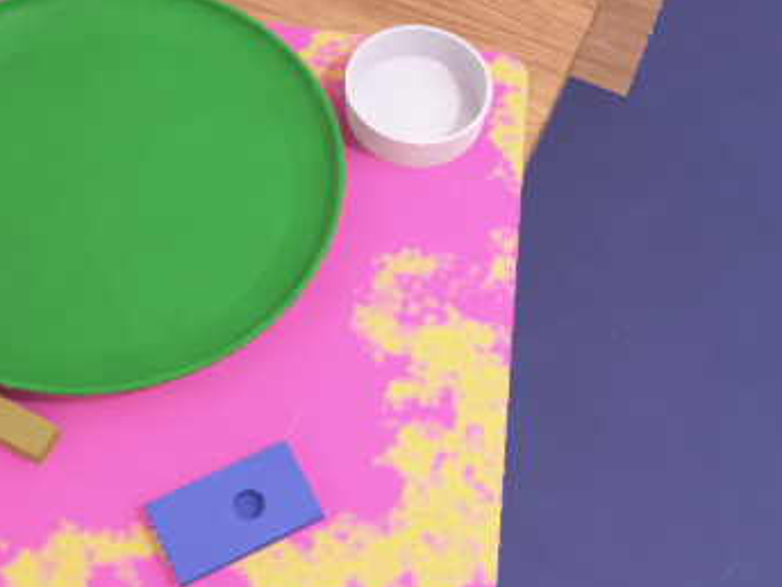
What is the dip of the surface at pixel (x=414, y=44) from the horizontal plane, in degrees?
85°
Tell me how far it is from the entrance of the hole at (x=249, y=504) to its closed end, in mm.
7 mm
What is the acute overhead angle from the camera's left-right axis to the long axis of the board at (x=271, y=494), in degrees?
28°
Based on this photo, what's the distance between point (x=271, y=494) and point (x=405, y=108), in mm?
232 mm
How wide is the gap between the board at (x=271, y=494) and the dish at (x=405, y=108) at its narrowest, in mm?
167 mm
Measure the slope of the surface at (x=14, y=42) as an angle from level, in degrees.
15°
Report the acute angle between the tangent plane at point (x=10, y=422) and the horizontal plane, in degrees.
0°
